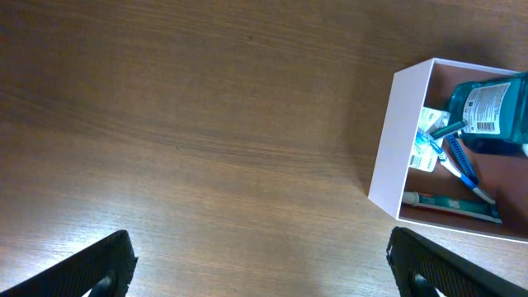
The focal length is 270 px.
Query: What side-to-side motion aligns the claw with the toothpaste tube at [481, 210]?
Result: 12.6 in to the right
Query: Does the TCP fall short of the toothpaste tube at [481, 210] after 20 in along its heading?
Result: no
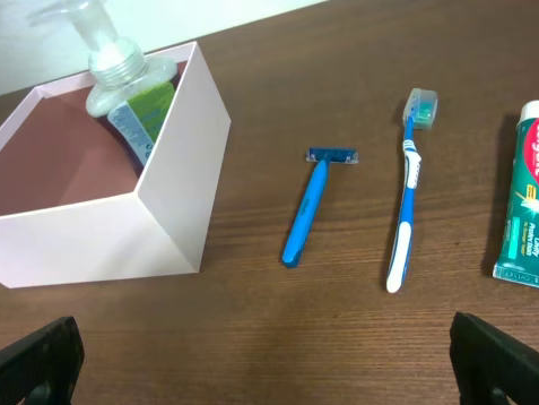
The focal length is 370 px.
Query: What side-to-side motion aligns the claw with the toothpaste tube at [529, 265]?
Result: 6.0 in to the right
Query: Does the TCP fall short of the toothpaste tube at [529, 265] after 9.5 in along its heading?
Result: no
